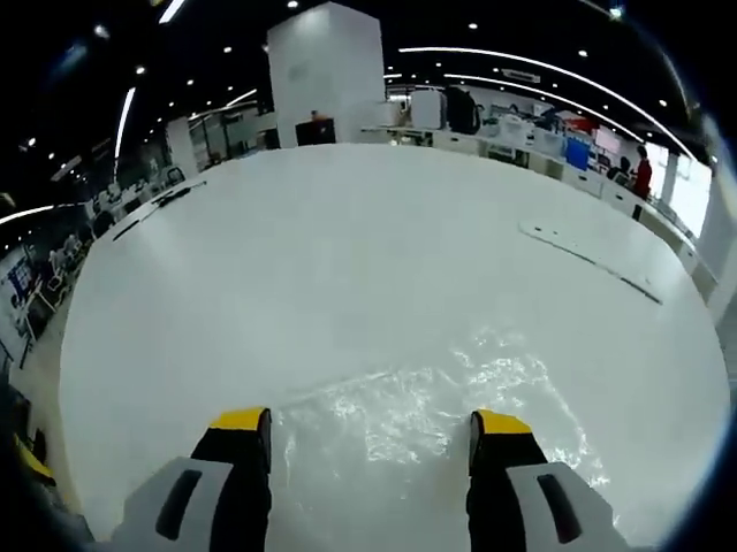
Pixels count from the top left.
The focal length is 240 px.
Is the camera more than 8.2 cm away from the spot at pixel (373,419)? Write 1 for yes and 0 for no.

1

The spot at pixel (228,142) vs the spot at pixel (378,283): is the first one nearer the camera? Write 1 for yes and 0 for no.

0

Depth to the white round desk at (346,253), please. Give it in cm. Tell me briefly.

About 26.0 cm from the camera.

Give me the range from the camera to the spot at pixel (192,307). Give it in cm. Answer in a sentence.

I'd say 20.4 cm.

What's the range from the camera to the spot at pixel (393,424) in cm? Answer in a sentence.

It's roughly 12.6 cm from the lens.

Quick one: depth of the spot at pixel (276,128) in cm? Tell me briefly.

Roughly 220.5 cm from the viewpoint.

From the viewpoint of this shot, is the spot at pixel (359,199) under 20 cm away? Write 1 for yes and 0 for no.

0

Estimate how far the white round desk at (346,253) lies from the spot at pixel (359,199) in the physical scene. Give it in cm. Tell me briefly.

Best guess: 16.8 cm.

